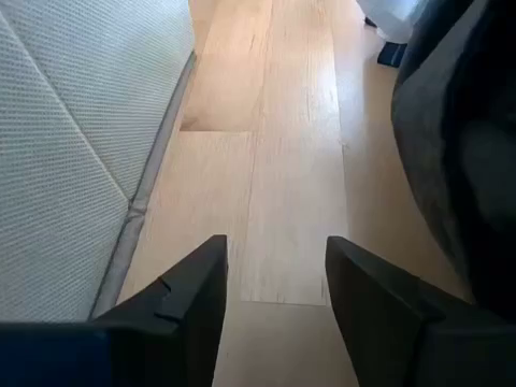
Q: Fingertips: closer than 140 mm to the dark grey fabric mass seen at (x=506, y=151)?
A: yes
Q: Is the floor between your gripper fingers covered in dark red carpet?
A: No, the floor there is made of light wood planks.
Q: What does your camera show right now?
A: My two black gripper fingers point toward a light wood plank floor, with a pale textured mattress-like item with grey edging on the left and a dark, soft-looking fabric mass on the right.
